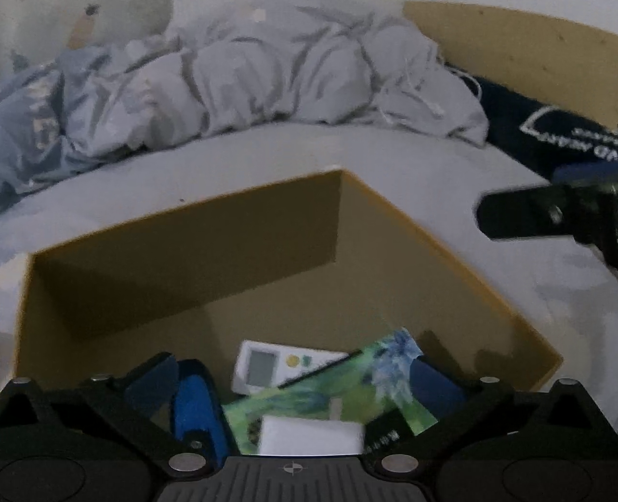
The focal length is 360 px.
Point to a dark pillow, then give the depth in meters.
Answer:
[563, 130], 0.634 meters

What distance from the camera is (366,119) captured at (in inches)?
33.99

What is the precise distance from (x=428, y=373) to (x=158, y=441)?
93mm

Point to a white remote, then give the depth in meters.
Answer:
(274,367), 0.271 meters

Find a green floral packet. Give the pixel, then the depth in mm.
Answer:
[336, 391], 204 mm

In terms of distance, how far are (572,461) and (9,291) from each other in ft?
1.793

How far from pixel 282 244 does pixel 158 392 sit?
0.807ft

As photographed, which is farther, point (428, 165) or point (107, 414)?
point (428, 165)

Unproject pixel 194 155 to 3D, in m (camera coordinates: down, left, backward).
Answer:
(-0.194, 0.228, -0.690)

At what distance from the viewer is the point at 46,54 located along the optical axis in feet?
2.807

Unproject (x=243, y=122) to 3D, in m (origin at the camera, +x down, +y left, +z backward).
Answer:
(-0.310, 0.153, -0.821)

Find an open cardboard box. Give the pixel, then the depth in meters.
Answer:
(182, 256), 0.299 meters

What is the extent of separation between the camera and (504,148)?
0.758 meters

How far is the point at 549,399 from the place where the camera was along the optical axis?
0.073m

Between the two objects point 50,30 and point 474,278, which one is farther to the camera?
point 50,30

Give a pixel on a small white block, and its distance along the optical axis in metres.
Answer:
(313,436), 0.158 metres

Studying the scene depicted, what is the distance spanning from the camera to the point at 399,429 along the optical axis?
0.186m

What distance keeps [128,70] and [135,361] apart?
3.207 feet

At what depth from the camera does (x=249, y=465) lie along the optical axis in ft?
0.191

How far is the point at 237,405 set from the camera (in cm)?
20.0

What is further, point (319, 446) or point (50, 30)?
point (50, 30)

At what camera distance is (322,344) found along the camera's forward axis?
0.311m
